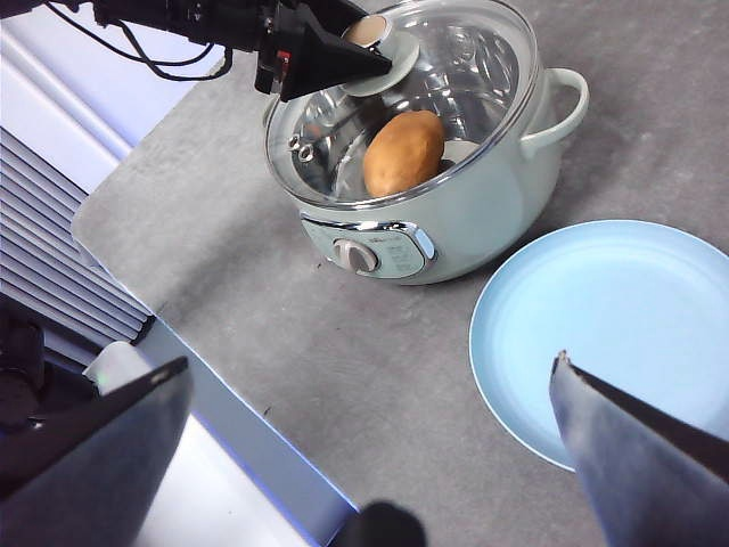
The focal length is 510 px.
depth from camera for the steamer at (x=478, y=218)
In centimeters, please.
Somewhere near 39.9 cm.
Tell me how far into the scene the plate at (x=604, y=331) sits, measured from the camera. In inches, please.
Depth: 15.5 in.
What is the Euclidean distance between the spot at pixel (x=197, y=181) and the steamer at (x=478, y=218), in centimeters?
I'd say 46.8 cm.
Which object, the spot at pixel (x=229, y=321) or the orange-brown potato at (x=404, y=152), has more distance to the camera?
The spot at pixel (x=229, y=321) is the more distant one.
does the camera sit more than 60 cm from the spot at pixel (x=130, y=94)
Yes
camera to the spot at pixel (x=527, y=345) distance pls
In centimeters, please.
It's roughly 41.1 cm from the lens.
